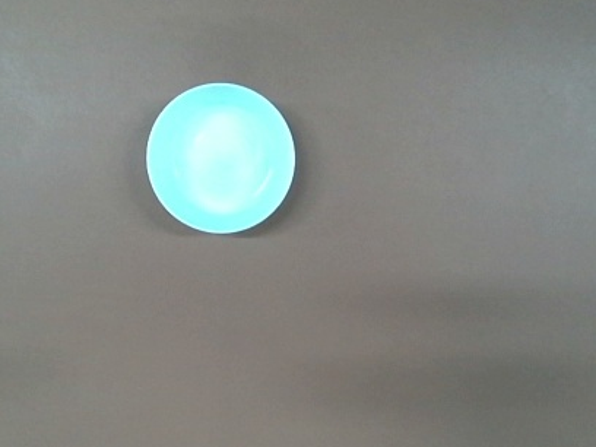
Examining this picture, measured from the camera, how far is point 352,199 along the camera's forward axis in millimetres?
512

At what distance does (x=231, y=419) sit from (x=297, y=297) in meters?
0.134

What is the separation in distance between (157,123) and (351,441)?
341 mm

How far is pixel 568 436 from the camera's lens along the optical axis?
545 millimetres

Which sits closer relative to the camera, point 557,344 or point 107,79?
point 107,79

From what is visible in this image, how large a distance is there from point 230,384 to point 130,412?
9.9cm

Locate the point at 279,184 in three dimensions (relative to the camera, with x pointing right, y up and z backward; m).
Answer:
(-0.016, 0.032, -0.478)

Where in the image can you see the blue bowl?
[219,159]

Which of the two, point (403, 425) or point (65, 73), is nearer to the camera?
point (65, 73)

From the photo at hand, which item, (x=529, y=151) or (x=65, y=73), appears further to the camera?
(x=529, y=151)

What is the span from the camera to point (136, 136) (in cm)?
49.3

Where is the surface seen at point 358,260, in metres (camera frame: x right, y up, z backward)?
(0.054, -0.034, -0.517)

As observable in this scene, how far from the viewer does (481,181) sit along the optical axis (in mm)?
519

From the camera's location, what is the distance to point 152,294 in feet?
1.656

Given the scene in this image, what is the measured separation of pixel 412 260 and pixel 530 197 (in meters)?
0.117

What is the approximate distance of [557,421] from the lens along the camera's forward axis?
543 millimetres

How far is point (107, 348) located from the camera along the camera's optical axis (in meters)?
0.505

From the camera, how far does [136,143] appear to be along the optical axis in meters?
0.494
